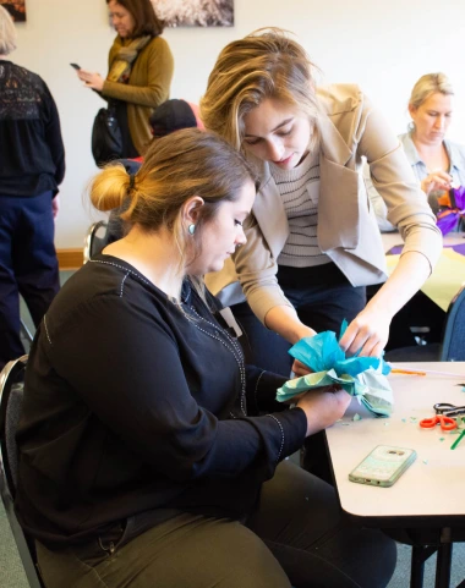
Judging by the image, how wide do you think the standing woman leaning over @ column 313, row 203 is, in m?
The standing woman leaning over @ column 313, row 203 is approximately 0.4 metres in width.
Does the tan blazer @ column 335, row 207 measure wider than 1 metre across?
No
Tell me the distance between the camera and the white mobile phone. (in m)
The white mobile phone appears at a camera distance of 1.6 metres.
